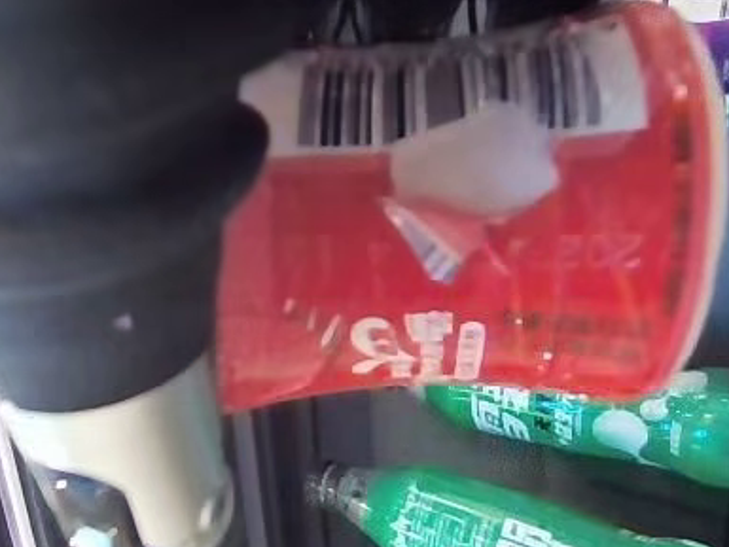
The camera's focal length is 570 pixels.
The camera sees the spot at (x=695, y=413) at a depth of 29.8cm.
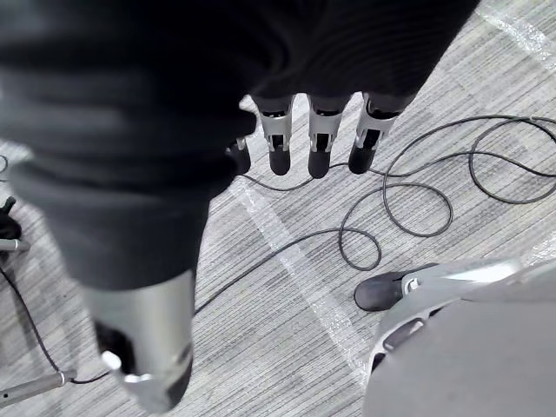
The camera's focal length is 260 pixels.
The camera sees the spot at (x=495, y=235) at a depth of 50.9cm.
